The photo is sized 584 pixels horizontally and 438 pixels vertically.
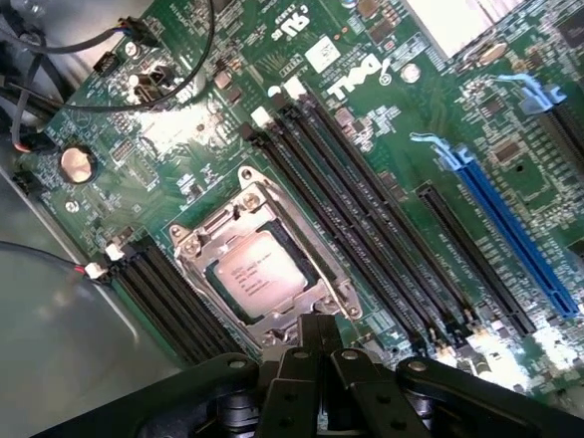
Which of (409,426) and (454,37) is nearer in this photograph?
(409,426)

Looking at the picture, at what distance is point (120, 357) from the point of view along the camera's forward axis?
22.7cm

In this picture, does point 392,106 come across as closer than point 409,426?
No

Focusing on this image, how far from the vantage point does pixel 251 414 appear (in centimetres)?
10.2

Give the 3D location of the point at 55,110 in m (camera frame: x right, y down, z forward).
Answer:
(-0.145, -0.066, 0.237)

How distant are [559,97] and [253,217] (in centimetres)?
14.6

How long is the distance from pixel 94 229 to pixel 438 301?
0.205 metres

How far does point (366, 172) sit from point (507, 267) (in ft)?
0.279

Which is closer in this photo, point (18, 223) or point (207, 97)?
point (207, 97)

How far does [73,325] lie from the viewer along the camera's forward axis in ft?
0.705

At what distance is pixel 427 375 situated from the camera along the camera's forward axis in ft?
0.326

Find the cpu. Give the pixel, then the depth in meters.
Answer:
[261, 273], 0.215 meters

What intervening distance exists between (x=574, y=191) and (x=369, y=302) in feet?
0.364

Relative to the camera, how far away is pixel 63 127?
0.226 m

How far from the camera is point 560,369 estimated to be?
203 millimetres

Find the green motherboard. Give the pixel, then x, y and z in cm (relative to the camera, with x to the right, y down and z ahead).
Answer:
(167,137), at (-6.8, -4.5, 21.4)

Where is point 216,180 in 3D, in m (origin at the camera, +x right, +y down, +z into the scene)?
(-0.041, -0.021, 0.215)

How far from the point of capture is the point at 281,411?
80 millimetres

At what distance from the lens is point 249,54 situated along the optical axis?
7.63 inches
